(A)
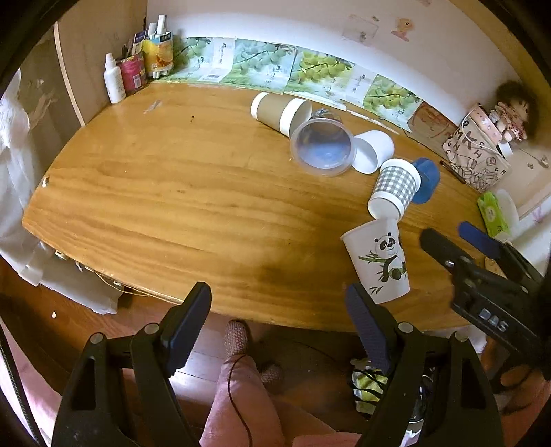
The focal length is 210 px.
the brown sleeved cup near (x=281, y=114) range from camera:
28 centimeters.
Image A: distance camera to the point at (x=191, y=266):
21 centimeters.
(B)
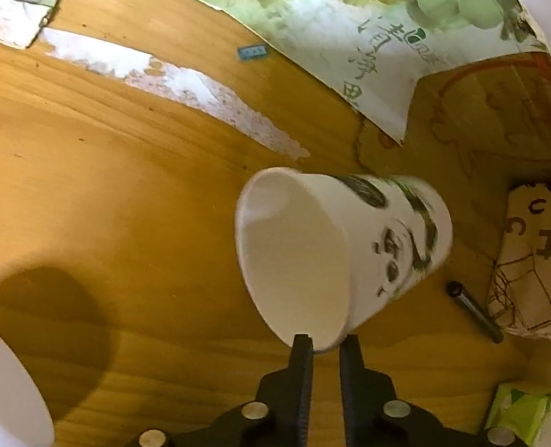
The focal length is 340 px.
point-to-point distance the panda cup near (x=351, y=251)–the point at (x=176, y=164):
9 centimeters.
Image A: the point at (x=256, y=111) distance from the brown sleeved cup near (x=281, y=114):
5 centimeters.
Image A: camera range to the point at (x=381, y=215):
27 centimeters.
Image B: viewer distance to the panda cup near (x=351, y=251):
10 centimeters.
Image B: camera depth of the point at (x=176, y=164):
14 centimeters.
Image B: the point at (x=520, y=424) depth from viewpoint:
23 centimeters.
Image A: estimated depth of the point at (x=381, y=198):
25 centimeters.
